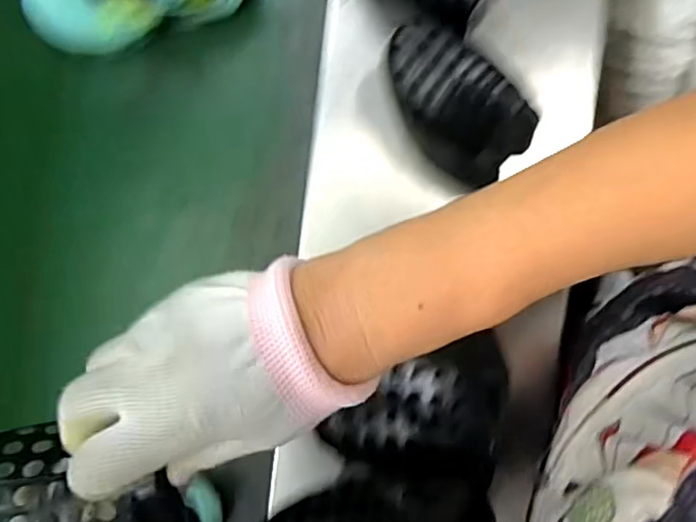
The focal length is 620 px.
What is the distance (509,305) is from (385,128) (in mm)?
352

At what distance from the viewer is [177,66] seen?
58.4 cm

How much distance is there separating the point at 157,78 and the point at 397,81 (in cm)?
24.9

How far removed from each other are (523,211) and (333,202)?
1.121 ft

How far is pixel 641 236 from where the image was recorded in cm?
22.7

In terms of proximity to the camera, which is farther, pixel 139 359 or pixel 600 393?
pixel 600 393

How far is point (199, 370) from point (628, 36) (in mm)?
597

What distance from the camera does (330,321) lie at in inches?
9.54

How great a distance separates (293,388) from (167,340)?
5.2cm

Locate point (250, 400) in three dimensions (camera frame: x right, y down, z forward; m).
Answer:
(-0.036, 0.052, 0.234)

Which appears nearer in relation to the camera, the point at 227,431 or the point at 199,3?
the point at 227,431

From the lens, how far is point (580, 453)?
375 mm

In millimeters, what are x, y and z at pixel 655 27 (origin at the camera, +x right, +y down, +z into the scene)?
(316, -240, 617)

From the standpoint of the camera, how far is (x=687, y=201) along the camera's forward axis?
8.71 inches

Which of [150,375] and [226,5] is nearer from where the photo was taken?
[150,375]

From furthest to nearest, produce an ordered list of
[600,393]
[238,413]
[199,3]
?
1. [199,3]
2. [600,393]
3. [238,413]

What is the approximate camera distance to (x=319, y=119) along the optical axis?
55.1cm

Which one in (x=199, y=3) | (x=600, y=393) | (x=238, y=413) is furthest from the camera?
(x=199, y=3)

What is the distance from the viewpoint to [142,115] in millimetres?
591

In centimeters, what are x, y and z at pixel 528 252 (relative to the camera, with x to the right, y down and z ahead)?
(6.9, -0.3, 23.1)

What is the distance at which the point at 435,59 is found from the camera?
1.456 ft

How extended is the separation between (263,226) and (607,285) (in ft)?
1.151

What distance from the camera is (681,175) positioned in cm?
21.9
